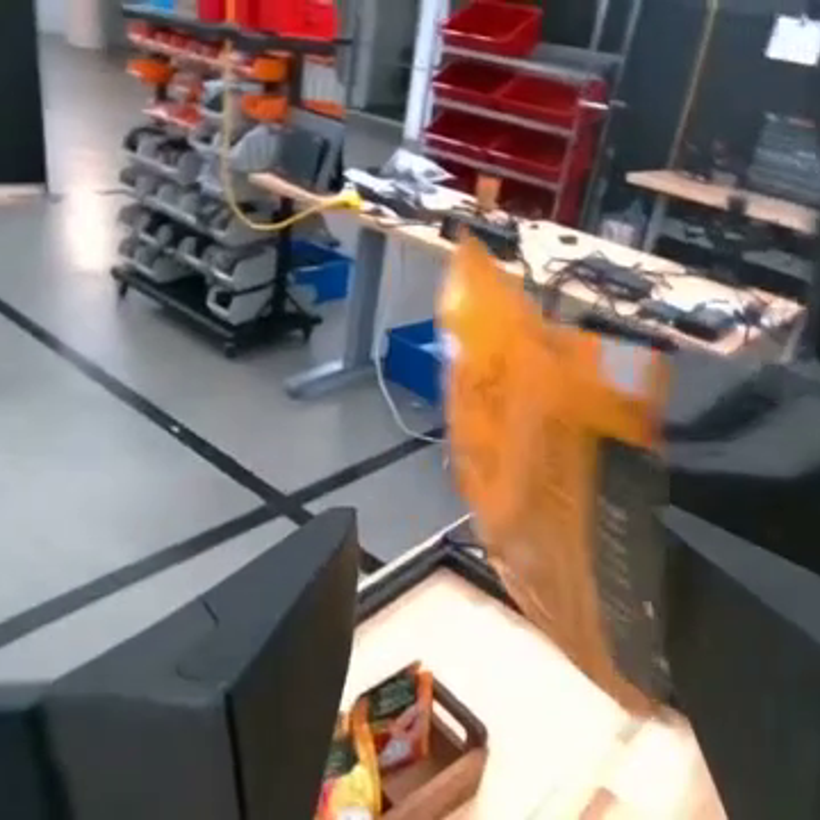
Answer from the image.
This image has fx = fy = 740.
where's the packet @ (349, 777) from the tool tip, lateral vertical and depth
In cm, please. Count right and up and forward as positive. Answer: -6.9, -32.6, +27.0
